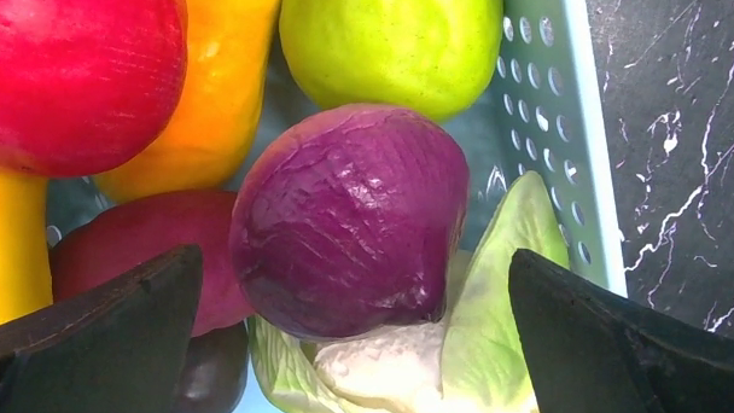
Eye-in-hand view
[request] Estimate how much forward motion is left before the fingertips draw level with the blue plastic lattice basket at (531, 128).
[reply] Looks like 0.05 m.
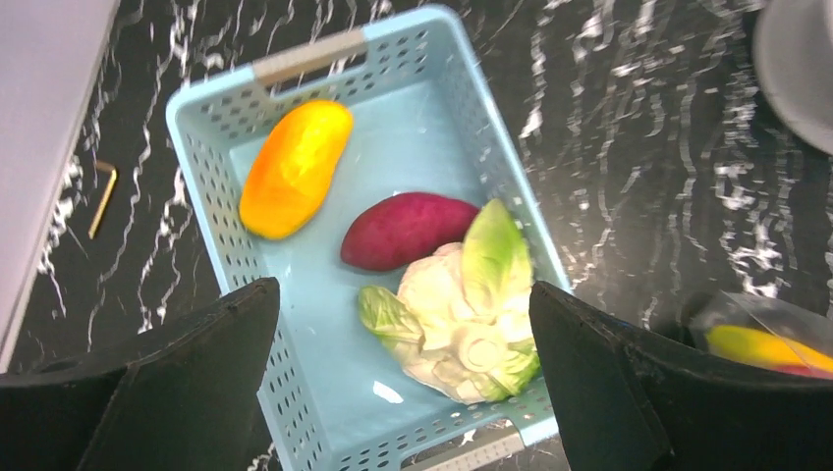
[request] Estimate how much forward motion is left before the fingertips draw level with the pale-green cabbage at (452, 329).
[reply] Looks like 0.05 m.
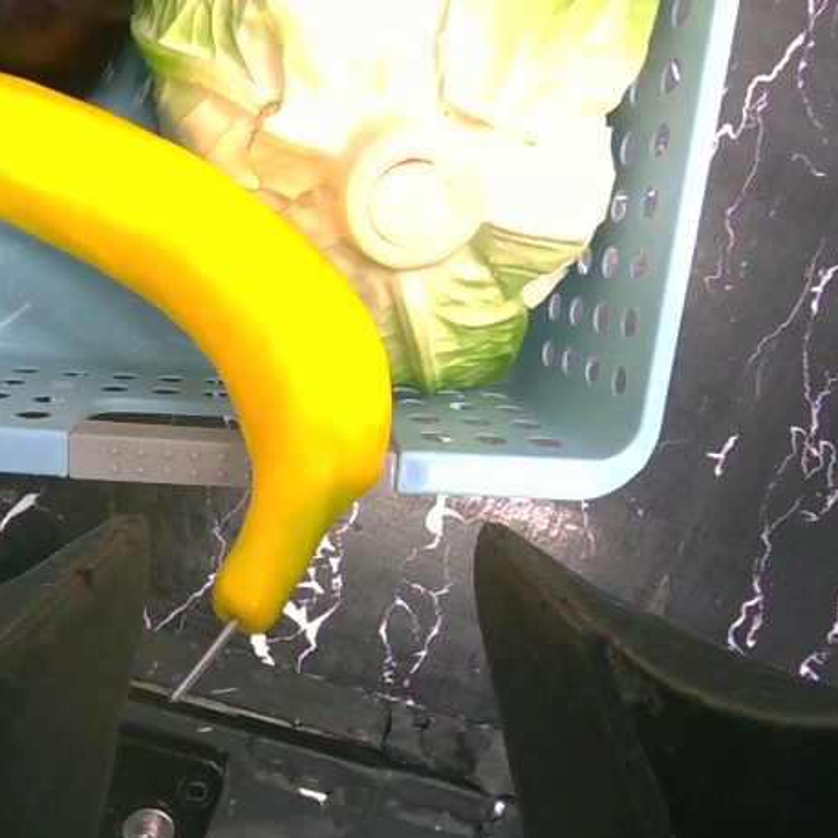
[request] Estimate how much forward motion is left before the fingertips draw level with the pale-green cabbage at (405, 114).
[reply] Looks like 0.09 m.
